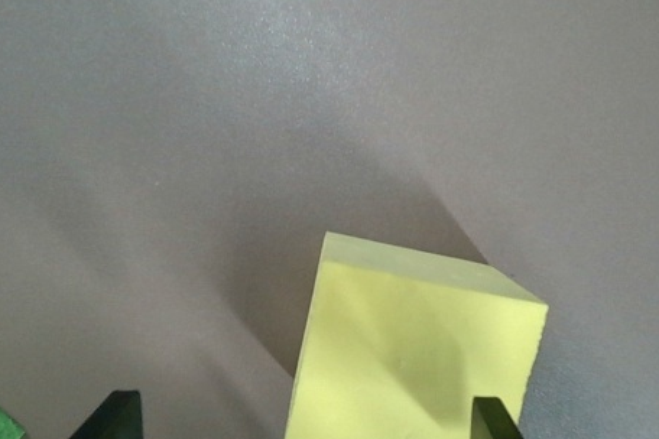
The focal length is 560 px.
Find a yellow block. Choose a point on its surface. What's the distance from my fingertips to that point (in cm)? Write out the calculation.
Where the fingertips would meet: pixel (307, 424), depth: about 16.4 cm
Yellow block: pixel (416, 332), depth: about 15.4 cm
Ahead = object depth - fingertip depth = 15.4 - 16.4 = -1.0 cm
Right of the fingertips: about 3.1 cm
Down from the fingertips: about -2.9 cm
Distance = sqrt(ahead^2 + right^2 + down^2) = sqrt((-1.0)^2 + 3.1^2 + (-2.9)^2) = 4.4 cm
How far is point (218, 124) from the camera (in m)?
0.207
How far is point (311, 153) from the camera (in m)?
0.208
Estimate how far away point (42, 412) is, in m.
0.218
